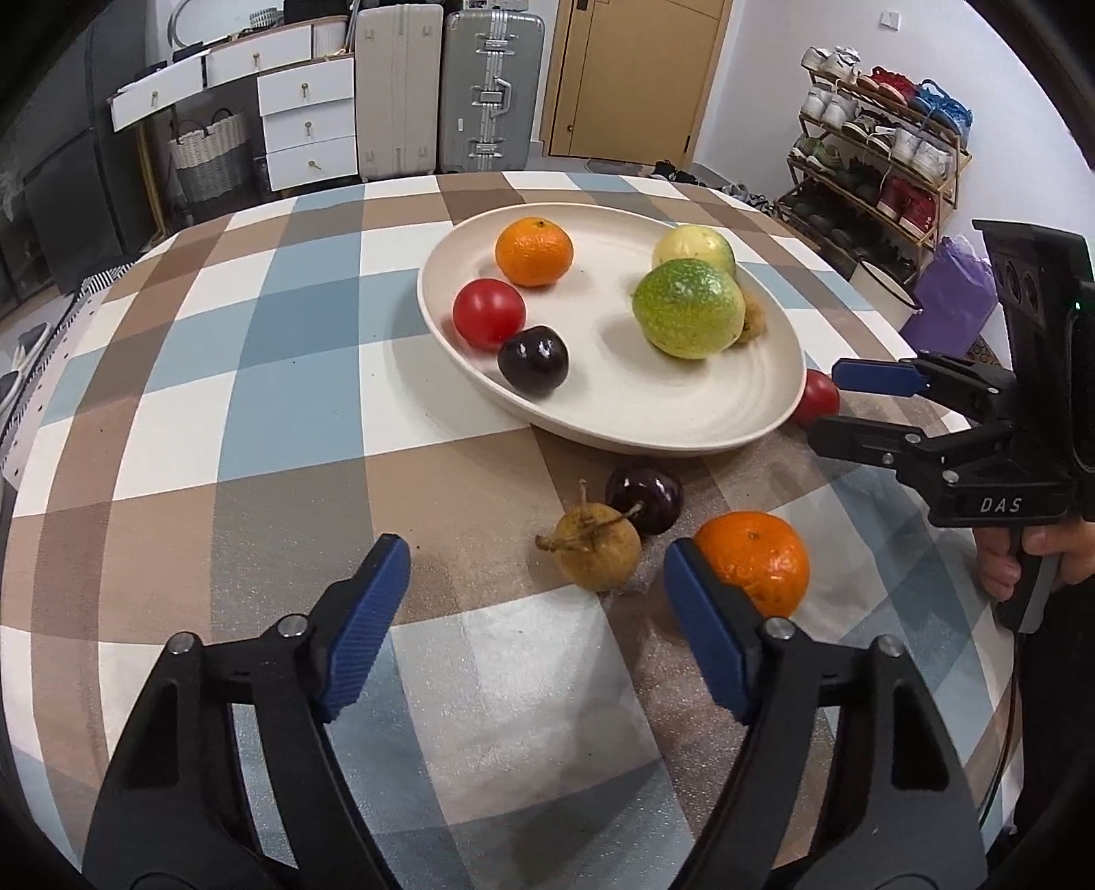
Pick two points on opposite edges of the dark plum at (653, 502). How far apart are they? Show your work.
Physical size ≈ 3.0 cm
Opposite edges: (618, 469), (675, 523)
Apparent size = sqrt((675 - 618)^2 + (523 - 469)^2) = 79 px
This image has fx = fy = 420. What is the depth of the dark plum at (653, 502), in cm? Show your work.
Distance = focal length * physical size / apparent size = 420 * 3.0 / 79 = 15.9 cm
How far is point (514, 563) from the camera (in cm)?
15.1
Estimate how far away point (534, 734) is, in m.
0.11
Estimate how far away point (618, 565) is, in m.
0.13
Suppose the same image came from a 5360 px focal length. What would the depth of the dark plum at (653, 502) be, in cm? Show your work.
Distance = focal length * physical size / apparent size = 5360 * 3.0 / 79 = 203.5 cm
